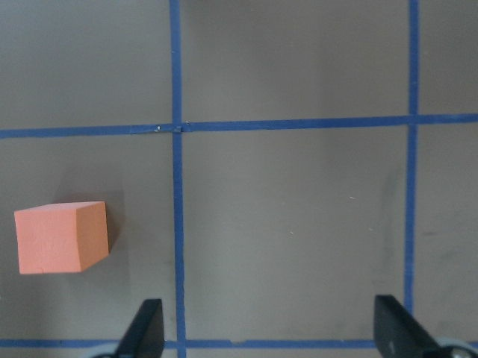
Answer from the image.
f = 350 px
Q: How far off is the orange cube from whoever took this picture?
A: approximately 31.8 cm
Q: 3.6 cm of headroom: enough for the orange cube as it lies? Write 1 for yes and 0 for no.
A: 0
